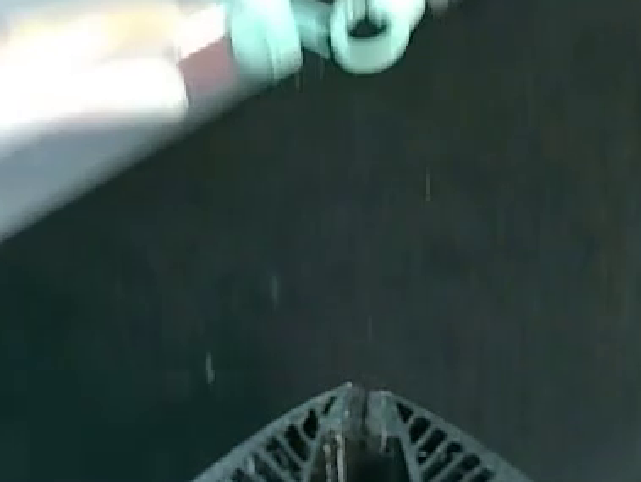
In three-dimensional space, how far apart are pixel (501, 354) and pixel (58, 158), in cm? 13.2 cm.
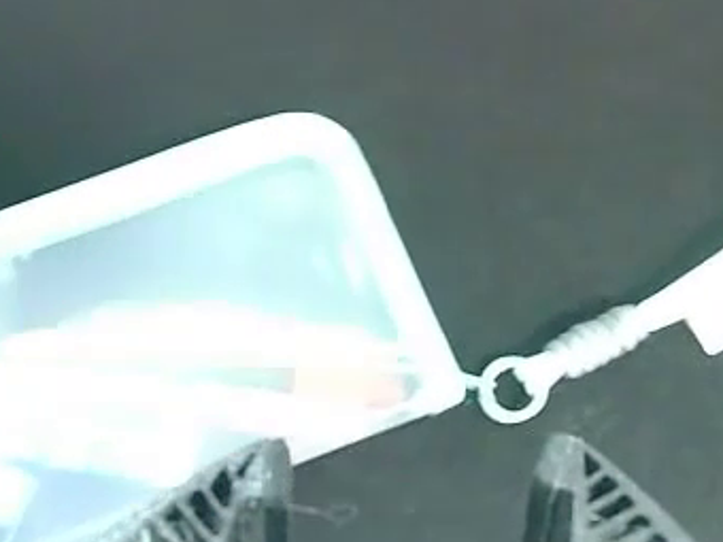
In three-dimensional space, how far apart are pixel (334, 360) and pixel (441, 358), in cm? 4.0 cm.
